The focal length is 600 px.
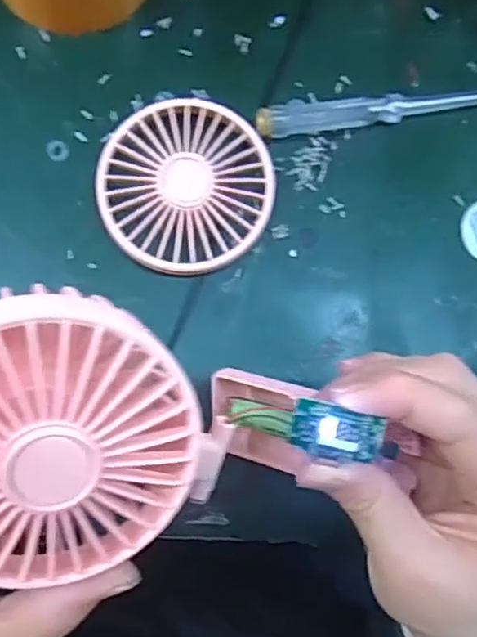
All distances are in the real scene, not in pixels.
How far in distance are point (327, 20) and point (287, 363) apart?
18.6 cm

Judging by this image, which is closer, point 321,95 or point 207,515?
point 207,515

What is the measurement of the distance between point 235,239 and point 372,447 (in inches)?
5.45

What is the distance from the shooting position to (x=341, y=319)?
327mm

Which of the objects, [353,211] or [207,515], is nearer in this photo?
[207,515]

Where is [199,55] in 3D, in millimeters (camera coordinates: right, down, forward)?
(-23, -139, 337)

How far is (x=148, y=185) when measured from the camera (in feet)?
1.017

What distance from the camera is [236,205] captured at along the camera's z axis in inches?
12.36

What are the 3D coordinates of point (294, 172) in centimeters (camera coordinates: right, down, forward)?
(2.8, -7.5, 33.3)

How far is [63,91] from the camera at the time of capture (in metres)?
0.322

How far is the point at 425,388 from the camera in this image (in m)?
0.202

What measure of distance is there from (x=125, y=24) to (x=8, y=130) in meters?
0.085

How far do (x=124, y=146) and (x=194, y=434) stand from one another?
0.187m

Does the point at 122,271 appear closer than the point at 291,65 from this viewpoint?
Yes

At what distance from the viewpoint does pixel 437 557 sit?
0.220 meters

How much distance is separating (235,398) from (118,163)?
0.438 ft

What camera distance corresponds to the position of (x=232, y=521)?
0.302 metres

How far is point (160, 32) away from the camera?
336 mm

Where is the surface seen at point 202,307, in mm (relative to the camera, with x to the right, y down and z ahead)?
(-20, -5, 318)

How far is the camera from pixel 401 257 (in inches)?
13.12
